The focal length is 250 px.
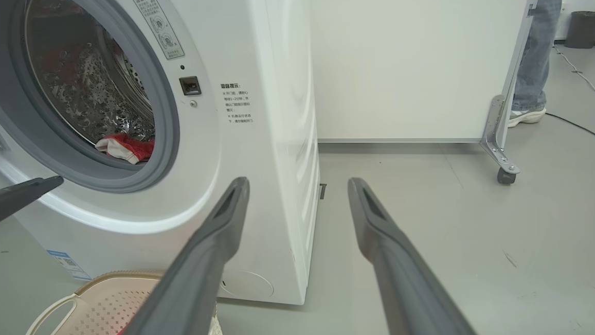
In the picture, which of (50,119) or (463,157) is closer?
(50,119)

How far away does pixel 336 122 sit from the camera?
90.1 centimetres

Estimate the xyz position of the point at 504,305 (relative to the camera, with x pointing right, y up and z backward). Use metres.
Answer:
(0.404, -0.269, -0.479)

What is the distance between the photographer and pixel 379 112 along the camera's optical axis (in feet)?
2.817

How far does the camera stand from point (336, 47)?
2.513 feet

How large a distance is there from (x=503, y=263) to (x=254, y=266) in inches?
21.61

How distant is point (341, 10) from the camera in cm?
71.1

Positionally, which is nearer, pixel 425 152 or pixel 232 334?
pixel 232 334

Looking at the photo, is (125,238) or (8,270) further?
(8,270)

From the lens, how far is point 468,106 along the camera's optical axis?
808 mm

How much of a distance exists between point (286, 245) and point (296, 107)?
22.3 cm

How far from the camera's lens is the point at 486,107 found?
80.0cm

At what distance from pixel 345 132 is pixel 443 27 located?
15.65 inches

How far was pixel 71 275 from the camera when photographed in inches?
21.86

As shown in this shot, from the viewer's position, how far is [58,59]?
0.460 metres

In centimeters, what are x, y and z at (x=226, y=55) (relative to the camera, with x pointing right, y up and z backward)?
(-7.0, 11.0, -25.0)

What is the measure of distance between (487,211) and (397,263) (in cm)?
79.4
